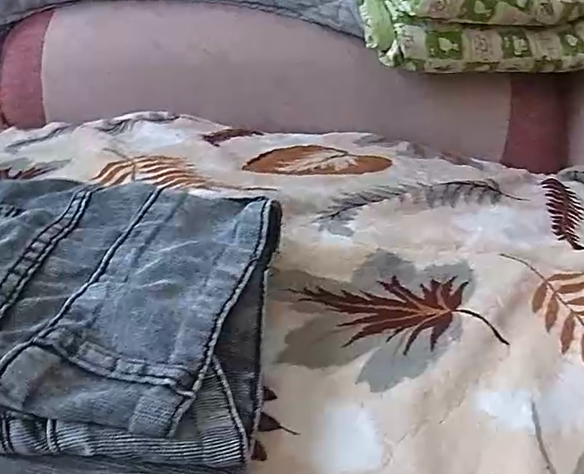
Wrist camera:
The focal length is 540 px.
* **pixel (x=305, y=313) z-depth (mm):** 289
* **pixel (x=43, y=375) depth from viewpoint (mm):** 166
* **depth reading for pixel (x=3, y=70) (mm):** 689
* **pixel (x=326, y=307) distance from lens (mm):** 300
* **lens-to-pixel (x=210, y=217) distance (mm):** 285
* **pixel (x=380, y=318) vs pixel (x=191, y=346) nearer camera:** pixel (x=191, y=346)
